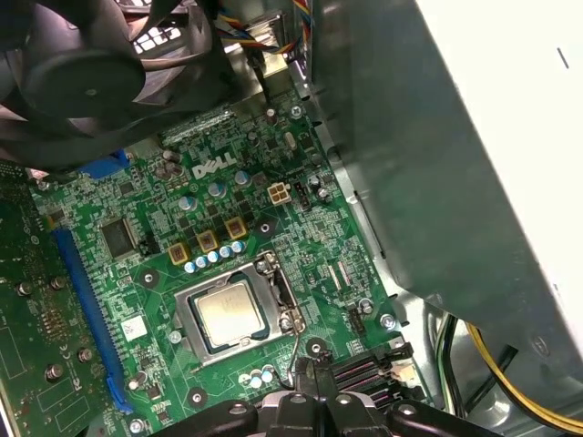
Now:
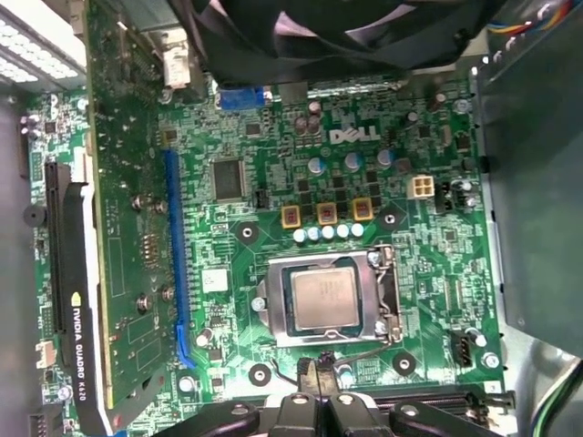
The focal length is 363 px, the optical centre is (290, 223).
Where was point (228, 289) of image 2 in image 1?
[147, 331]
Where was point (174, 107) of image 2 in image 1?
[54, 190]
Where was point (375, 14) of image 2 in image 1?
[130, 91]
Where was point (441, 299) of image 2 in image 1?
[330, 283]
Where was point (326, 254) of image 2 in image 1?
[219, 275]
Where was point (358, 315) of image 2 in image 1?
[262, 318]
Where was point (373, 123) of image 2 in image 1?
[226, 150]
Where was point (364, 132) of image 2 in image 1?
[221, 160]
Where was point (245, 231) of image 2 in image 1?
[147, 277]
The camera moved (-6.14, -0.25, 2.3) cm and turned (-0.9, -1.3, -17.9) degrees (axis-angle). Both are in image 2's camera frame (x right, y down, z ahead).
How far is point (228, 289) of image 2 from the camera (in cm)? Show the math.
Same point in image 1: (147, 331)
Lens distortion: small
With the camera's turn undone = (147, 331) rotated by (0.9, 1.3, 17.9) degrees = (132, 277)
Shift in x = 132 - 228 = -96 px
Pixels from centre = 132 - 290 = -158 px
Depth = (focal length * move right - pixels from centre * move ahead) / shift = (363 * (-6.14) - (-158) * 2.3) / (-96) = (-2228.82 - (-363.4)) / (-96) = -1865.42 / (-96) = 19.4 cm
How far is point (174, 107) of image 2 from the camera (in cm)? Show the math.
Same point in image 1: (54, 190)
Lens distortion: small
With the camera's turn undone = (54, 190) rotated by (0.9, 1.3, 17.9) degrees = (87, 116)
Shift in x = 87 - 174 = -87 px
Pixels from centre = 87 - 290 = -203 px
Depth = (focal length * move right - pixels from centre * move ahead) / shift = (363 * (-6.14) - (-203) * 2.3) / (-87) = (-2228.82 - (-466.9)) / (-87) = -1761.92 / (-87) = 20.3 cm
